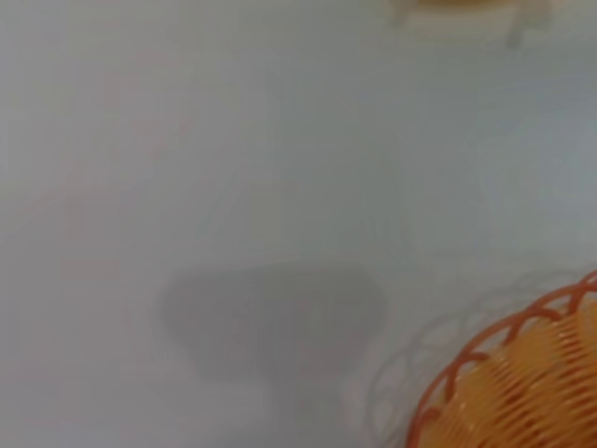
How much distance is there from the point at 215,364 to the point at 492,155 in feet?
0.621

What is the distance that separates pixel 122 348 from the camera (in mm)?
289

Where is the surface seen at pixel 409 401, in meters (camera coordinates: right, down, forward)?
(0.052, 0.079, 0.257)

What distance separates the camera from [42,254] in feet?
1.067

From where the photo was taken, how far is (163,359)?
0.283 m

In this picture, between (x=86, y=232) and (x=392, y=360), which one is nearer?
(x=392, y=360)

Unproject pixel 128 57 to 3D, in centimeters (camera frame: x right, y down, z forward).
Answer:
(-11.5, -11.9, 40.3)

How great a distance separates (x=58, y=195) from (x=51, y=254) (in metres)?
0.041

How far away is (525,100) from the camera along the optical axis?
339 millimetres

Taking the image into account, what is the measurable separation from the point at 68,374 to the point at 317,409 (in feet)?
0.412

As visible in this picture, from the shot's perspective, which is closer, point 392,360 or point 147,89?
point 392,360

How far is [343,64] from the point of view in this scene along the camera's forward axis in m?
0.373

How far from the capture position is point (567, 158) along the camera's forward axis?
31.4 cm

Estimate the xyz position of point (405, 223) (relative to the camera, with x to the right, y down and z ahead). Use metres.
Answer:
(0.061, -0.002, 0.306)

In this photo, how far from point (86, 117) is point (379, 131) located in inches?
7.56

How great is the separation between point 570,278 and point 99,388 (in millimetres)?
235

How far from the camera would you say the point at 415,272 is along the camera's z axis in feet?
0.950

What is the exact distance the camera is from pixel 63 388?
0.924 feet

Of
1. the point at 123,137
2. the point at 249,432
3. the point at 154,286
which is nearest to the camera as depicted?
the point at 249,432

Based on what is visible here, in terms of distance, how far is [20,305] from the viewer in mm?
309

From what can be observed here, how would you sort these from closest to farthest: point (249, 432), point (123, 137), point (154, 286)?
point (249, 432)
point (154, 286)
point (123, 137)

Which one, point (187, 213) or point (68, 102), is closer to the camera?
point (187, 213)

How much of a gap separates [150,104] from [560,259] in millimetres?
263
